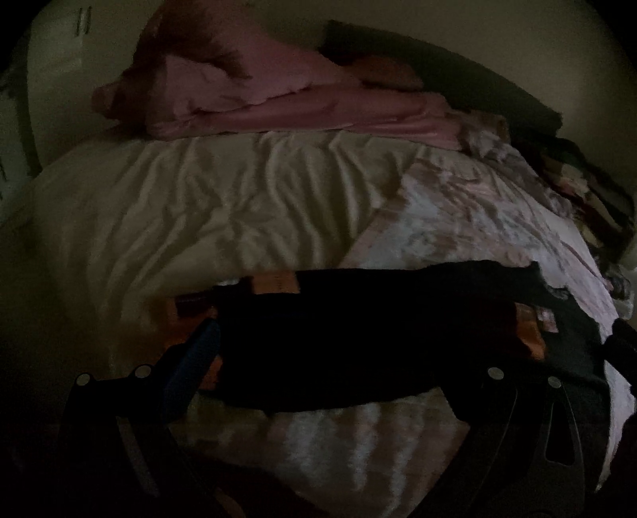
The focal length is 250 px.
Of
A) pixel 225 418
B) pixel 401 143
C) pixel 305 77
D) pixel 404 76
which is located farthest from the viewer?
pixel 404 76

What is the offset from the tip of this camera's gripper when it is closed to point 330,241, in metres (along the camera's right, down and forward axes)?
(0.015, -0.049, 0.162)

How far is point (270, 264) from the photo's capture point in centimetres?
25.2

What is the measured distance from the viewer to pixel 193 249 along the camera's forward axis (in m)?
0.246

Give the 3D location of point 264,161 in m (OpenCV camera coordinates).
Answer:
(-0.100, -0.172, 0.425)

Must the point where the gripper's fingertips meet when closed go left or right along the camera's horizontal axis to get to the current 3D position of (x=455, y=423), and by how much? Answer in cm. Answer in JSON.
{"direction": "right", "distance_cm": 12.1}

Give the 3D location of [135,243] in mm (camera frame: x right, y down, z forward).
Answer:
(-220, -12, 235)

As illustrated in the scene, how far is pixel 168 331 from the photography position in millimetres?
174

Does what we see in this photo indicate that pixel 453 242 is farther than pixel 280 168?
No

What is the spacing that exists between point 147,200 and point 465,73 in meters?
2.147

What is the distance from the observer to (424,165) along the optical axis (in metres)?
0.547

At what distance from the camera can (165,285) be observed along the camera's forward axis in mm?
206

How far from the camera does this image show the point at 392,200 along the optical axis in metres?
0.381

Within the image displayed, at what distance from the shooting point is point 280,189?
0.362 metres

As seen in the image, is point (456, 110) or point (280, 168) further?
point (456, 110)

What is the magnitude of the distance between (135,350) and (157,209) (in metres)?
0.205

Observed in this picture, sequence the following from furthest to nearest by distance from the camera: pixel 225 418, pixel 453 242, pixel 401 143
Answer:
pixel 401 143 → pixel 453 242 → pixel 225 418

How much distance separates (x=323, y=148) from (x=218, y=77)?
292mm

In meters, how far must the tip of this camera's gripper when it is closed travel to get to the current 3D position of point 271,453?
0.116

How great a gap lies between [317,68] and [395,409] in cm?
82.7

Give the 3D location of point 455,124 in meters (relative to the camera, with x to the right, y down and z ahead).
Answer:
(0.577, -0.546, 0.809)

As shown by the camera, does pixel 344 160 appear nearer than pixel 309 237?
No

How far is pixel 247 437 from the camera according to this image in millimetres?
138

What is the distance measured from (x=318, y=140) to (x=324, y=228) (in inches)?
13.86

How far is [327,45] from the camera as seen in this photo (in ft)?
5.094

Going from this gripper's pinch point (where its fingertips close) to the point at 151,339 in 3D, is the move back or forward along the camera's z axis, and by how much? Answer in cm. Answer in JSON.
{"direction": "forward", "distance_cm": 3.5}

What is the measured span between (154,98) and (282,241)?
45.1cm
